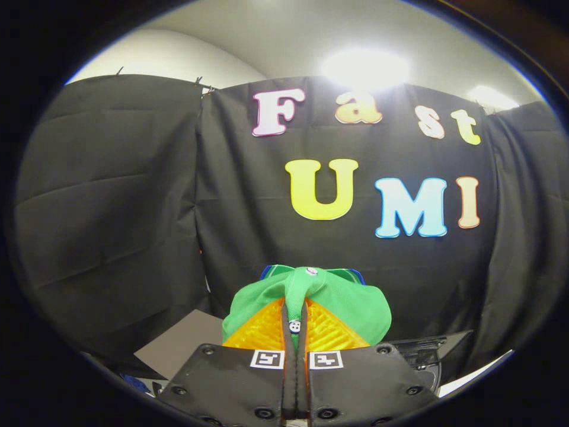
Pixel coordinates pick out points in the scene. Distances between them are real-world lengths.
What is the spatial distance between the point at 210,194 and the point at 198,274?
1.556 feet

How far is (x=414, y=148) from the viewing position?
2.342 feet

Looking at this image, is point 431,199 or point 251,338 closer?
point 251,338

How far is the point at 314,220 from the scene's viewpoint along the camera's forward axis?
2.850 ft

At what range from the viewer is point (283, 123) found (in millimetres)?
859

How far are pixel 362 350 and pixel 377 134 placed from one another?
95.4 centimetres

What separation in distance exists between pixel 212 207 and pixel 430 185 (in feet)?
3.434

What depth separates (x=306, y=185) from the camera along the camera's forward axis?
868 mm

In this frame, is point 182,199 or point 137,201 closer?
point 137,201

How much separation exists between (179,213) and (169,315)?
23.38 inches

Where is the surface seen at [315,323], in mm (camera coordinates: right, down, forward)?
(17, 74, 96)

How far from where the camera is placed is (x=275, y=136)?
87.7 centimetres

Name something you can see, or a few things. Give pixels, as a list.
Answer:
- black cloth booth wall (111, 196)

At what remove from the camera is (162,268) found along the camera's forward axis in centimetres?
73.3

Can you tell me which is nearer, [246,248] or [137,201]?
[137,201]

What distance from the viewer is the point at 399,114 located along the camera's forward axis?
0.719 m

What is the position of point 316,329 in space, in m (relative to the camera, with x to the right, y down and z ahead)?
(0.016, 0.074, 0.089)

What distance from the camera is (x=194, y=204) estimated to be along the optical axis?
2.994 ft
